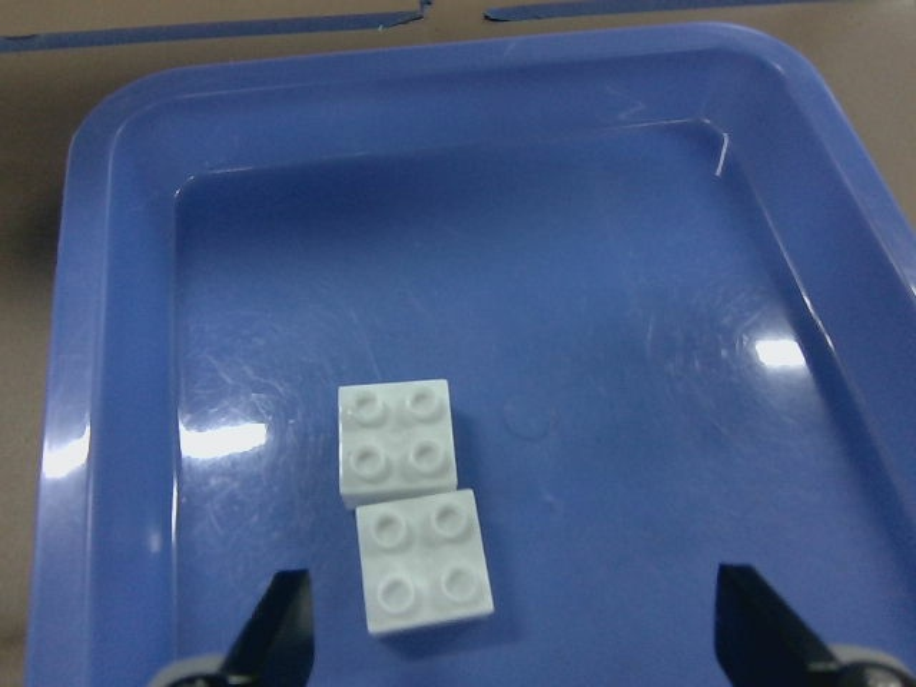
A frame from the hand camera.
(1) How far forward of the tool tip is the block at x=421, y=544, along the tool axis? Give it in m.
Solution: 0.016 metres
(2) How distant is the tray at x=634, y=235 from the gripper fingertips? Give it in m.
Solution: 0.141 metres
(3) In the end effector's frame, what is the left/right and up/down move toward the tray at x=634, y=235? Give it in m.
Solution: Right 0.052 metres and up 0.088 metres
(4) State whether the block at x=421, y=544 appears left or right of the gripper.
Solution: Left
